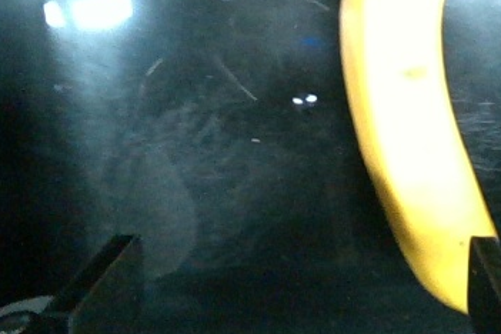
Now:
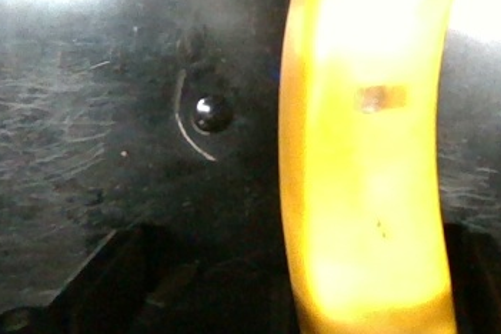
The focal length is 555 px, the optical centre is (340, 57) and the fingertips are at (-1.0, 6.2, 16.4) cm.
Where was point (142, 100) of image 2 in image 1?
[259, 104]
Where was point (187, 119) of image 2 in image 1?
[290, 110]
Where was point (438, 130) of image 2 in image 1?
[450, 85]
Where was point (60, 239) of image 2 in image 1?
[228, 200]
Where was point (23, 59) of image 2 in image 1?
[180, 94]
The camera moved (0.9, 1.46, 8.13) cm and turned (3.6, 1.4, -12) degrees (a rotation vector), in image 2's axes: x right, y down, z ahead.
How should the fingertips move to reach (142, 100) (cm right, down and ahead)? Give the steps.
Match in image 1: (259, 104)
Lens distortion: small
Corrected for the turn = (259, 104) rotated by (-3.6, -1.4, 12) degrees = (233, 120)
Parallax in x = 233 - 142 = 91 px
Pixels from centre = 233 - 340 = -107 px
Depth = (focal length × move right - pixels from centre × move ahead) / parallax = (555 × 0.9 - (-107) × 8.13) / 91 = (499.5 - (-869.91)) / 91 = 1369.41 / 91 = 15.0 cm
Right of the camera = (x - centre x) × depth / focal length = (142 - 340) × 15.0 / 555 = -5.4 cm
Down from the camera = (y - centre y) × depth / focal length = (100 - 57) × 15.0 / 555 = 1.2 cm
From the fingertips = (right, down, depth) - fingertips = (-5.4, 1.2, 15.0) - (-1.0, 6.2, 16.4) = (-4.4, -5.0, -1.4) cm
Would the fingertips close on that exact spot? no
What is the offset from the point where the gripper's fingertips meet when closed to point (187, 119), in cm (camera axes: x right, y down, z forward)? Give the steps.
Match in image 1: (290, 110)
Lens distortion: small
Corrected for the turn = (290, 110) rotated by (-3.6, -1.4, 12) degrees = (262, 132)
Parallax in x = 262 - 187 = 75 px
Pixels from centre = 262 - 340 = -78 px
Depth = (focal length × move right - pixels from centre × move ahead) / parallax = (555 × 0.9 - (-78) × 8.13) / 75 = (499.5 - (-634.14)) / 75 = 1133.64 / 75 = 15.1 cm
Right of the camera = (x - centre x) × depth / focal length = (187 - 340) × 15.1 / 555 = -4.2 cm
Down from the camera = (y - centre y) × depth / focal length = (119 - 57) × 15.1 / 555 = 1.7 cm
From the fingertips = (right, down, depth) - fingertips = (-4.2, 1.7, 15.1) - (-1.0, 6.2, 16.4) = (-3.2, -4.5, -1.3) cm
Would the fingertips close on that exact spot? no
